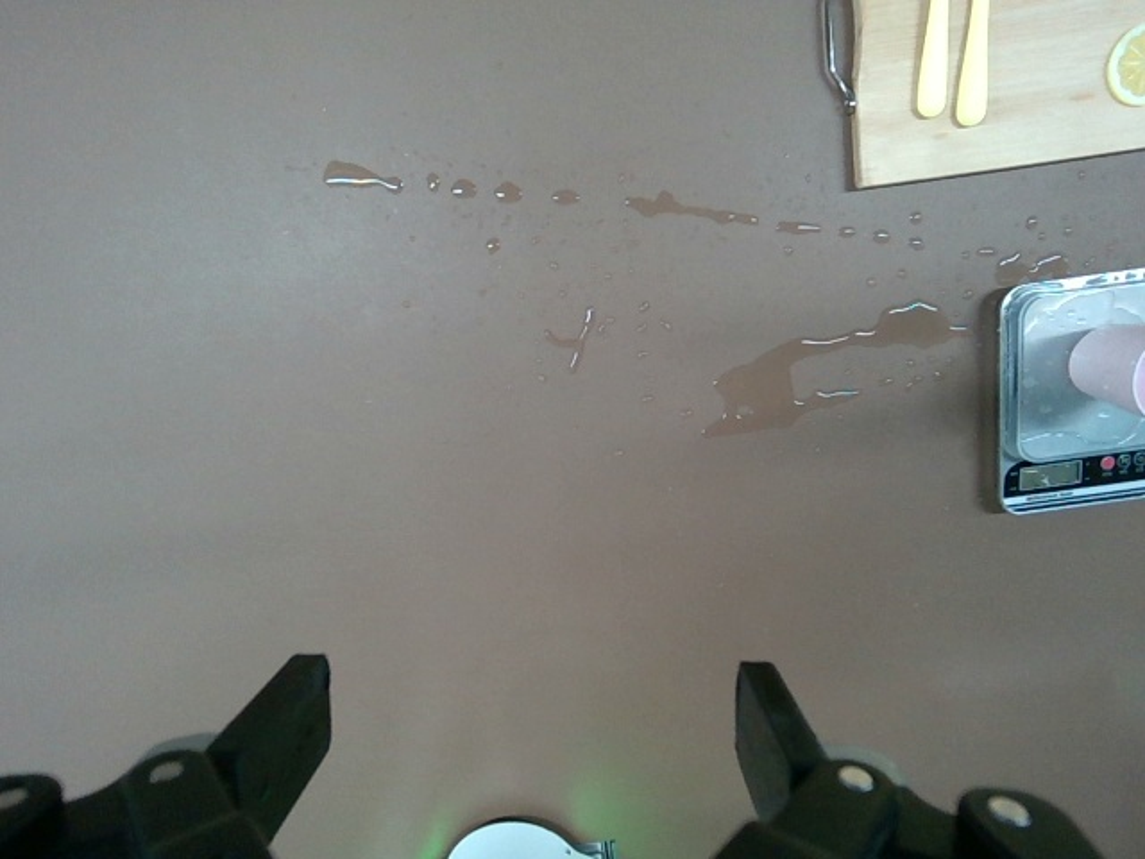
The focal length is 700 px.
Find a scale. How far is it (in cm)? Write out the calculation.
Pixel: (1070, 448)
Edges: (1071, 278), (1071, 507)
Apparent span = 507 − 278 = 229 px
True span ≈ 20.2 cm
Distance = focal length × true span ÷ apparent span = 700 × 20.2 ÷ 229 = 61.7 cm
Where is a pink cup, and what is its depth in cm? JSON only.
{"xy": [1106, 358], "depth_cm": 51.7}
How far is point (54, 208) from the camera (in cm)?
56.4
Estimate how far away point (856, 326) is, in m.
0.596
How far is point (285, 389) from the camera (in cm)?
60.3
